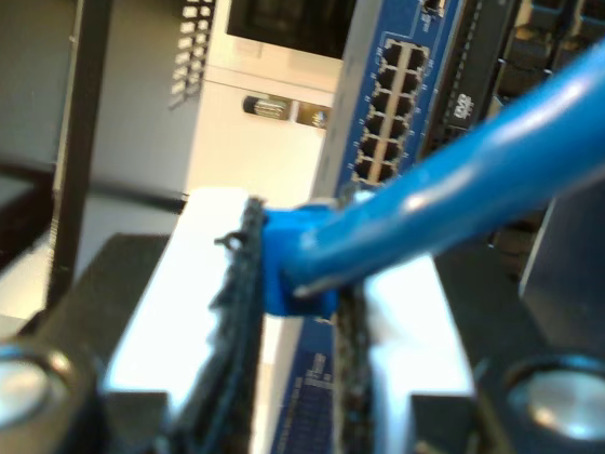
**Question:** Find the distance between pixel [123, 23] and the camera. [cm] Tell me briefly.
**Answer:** Relative to the camera, pixel [123, 23] sits at a depth of 42.0 cm.

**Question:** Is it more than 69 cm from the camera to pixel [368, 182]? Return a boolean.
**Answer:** False

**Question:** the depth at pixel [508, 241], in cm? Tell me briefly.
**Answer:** Looking through the camera, pixel [508, 241] is about 37.3 cm away.

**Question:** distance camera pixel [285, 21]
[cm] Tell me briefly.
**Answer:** Pixel [285, 21] has a depth from the camera of 263.0 cm.

